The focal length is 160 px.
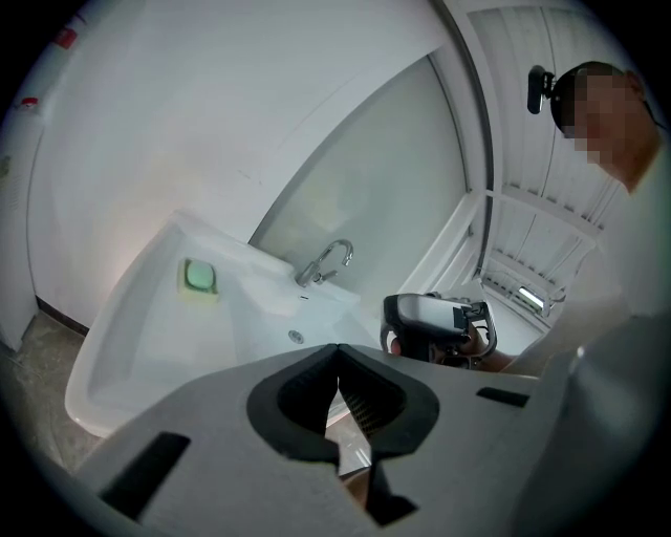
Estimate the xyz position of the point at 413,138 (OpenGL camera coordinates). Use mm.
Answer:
(496, 825, -788)

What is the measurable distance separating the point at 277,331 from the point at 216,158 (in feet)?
1.913

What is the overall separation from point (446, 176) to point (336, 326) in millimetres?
1535

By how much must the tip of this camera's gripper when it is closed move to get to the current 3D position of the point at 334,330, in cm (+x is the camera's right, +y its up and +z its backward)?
(-1.3, -27.0, -66.6)

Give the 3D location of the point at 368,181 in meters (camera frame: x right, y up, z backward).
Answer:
(0.179, 0.472, -0.800)

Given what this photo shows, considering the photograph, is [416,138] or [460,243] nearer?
[416,138]

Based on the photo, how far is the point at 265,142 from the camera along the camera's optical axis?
38.0 centimetres

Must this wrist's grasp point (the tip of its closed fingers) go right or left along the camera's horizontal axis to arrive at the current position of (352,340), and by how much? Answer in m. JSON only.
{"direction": "right", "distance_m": 0.073}

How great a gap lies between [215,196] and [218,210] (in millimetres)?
43

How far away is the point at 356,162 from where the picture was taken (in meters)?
0.710

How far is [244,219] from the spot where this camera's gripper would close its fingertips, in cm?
51.1

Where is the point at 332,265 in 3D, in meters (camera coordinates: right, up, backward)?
(-0.019, 0.011, -0.962)

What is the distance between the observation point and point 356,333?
73.8 centimetres

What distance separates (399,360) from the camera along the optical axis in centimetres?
7.9

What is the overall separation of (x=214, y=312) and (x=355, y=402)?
299 millimetres

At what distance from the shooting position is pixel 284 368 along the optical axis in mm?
72

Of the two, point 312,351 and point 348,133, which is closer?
point 312,351

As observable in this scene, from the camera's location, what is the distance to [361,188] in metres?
0.798

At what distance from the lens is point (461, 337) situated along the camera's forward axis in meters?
0.122

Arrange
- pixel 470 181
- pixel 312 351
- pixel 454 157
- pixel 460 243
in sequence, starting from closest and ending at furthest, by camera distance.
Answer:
pixel 312 351 → pixel 454 157 → pixel 470 181 → pixel 460 243

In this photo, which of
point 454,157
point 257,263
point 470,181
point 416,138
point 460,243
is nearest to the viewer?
point 257,263

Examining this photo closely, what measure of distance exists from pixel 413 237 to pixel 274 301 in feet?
4.058

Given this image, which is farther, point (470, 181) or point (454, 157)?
point (470, 181)

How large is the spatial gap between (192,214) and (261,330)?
1.384ft

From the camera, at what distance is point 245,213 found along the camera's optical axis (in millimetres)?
455

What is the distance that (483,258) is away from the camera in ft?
8.231

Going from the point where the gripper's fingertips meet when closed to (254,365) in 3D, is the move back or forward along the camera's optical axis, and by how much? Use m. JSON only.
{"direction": "back", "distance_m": 0.038}
